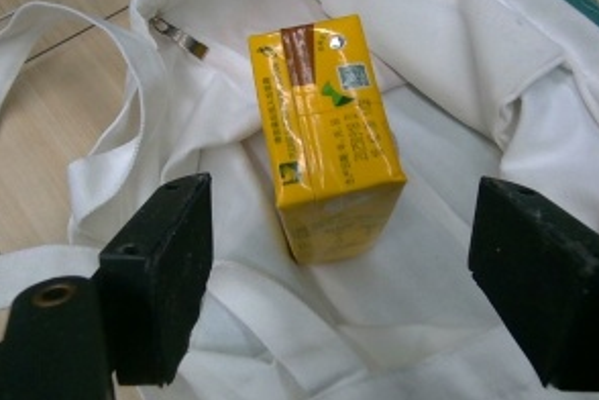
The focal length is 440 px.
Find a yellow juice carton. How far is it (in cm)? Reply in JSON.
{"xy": [339, 178], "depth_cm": 13.3}
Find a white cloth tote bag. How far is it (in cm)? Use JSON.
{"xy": [538, 101], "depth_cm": 21.1}
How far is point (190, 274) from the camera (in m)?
0.08
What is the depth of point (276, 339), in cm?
17.9
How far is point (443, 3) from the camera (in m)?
0.25
